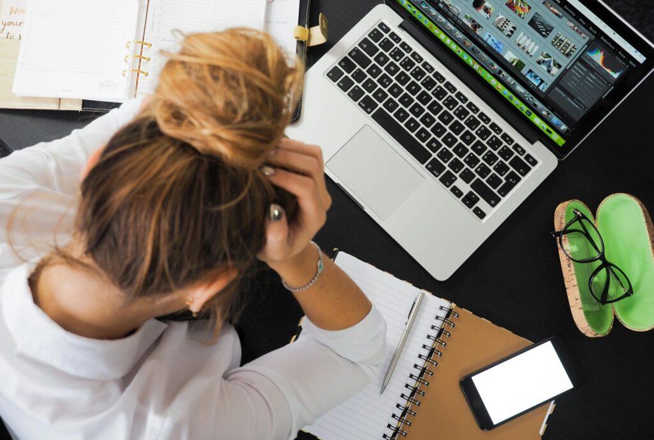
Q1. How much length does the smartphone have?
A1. around 138 mm

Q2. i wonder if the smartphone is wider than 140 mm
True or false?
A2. false

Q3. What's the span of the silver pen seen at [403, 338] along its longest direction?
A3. around 136 mm

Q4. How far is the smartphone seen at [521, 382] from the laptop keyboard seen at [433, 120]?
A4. around 342 mm

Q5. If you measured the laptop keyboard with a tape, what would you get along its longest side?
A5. around 272 mm

